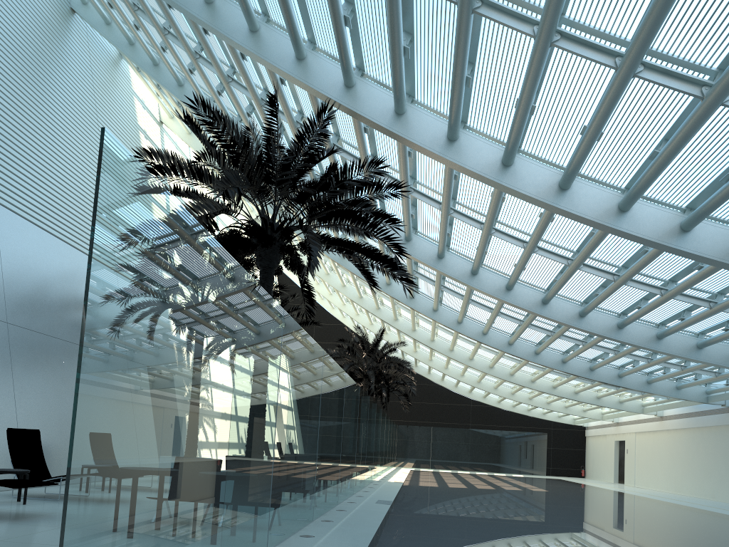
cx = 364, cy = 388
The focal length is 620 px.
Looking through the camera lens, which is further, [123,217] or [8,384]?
[8,384]

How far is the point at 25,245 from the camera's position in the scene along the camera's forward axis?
1334 centimetres

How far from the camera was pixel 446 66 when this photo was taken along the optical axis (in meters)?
8.74

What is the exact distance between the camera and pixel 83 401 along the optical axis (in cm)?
293

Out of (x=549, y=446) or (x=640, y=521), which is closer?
(x=640, y=521)

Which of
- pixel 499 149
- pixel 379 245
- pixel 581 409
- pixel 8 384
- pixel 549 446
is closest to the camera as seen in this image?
pixel 499 149

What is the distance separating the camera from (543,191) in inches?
379

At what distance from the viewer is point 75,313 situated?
48.9ft

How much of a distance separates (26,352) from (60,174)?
17.3ft

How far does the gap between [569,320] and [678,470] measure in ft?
43.0

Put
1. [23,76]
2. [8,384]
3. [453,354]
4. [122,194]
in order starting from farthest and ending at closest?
[453,354] > [23,76] > [8,384] > [122,194]

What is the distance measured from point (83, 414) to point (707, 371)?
1887cm

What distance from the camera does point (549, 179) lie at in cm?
963

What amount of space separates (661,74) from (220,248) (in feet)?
17.2

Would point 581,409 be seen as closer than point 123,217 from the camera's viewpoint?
No

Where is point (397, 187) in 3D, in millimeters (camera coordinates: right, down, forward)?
(550, -3343, 10309)

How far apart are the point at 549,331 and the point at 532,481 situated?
43.5 feet

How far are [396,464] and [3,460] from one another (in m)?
28.9

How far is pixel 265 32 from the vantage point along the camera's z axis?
33.8ft

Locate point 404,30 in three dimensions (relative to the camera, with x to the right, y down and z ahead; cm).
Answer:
(54, -492, 852)

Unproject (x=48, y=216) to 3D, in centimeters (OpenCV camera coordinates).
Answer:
(-736, -401, 1447)

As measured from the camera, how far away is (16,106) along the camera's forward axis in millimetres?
13905

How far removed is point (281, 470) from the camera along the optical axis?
716 cm
